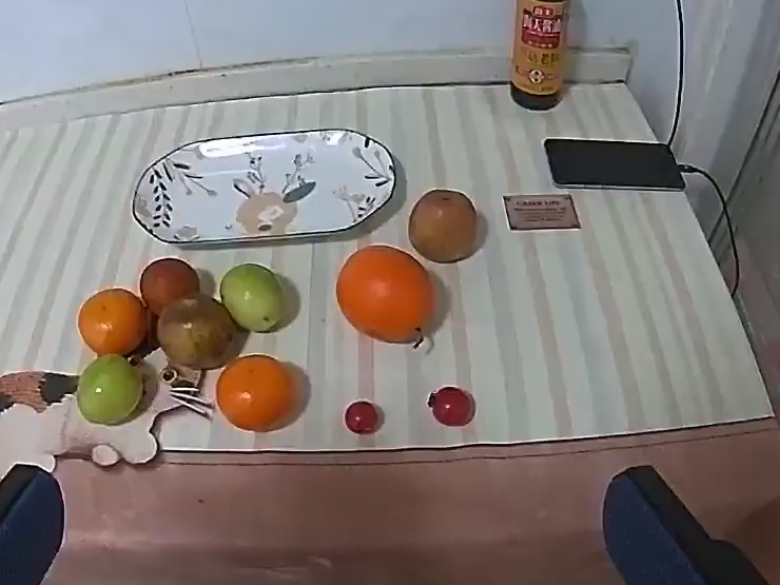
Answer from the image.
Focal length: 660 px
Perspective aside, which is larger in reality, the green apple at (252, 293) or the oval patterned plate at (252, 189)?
the oval patterned plate
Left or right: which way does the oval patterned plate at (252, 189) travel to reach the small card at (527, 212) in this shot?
right
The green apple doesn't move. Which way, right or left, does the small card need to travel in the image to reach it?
left
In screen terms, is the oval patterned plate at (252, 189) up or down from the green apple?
up
